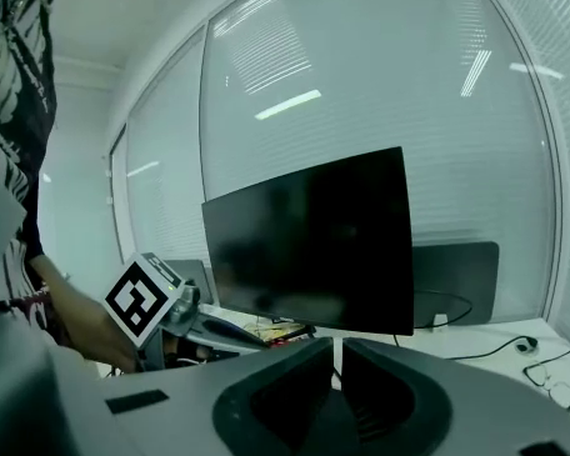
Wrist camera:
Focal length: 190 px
depth margin the spot at (466, 123) over the spot at (188, 319) (meters):
0.123
depth reading for the spot at (214, 194) (meters):
0.841
estimated 3D distance, the spot at (466, 123) to the spot at (221, 140) (meters):
0.859
front-most of the spot at (429, 211), the spot at (239, 257):
spot at (429, 211)
the spot at (221, 140) depth from viewpoint (meters):
0.785
viewer distance to the spot at (496, 180) (meters):
0.281
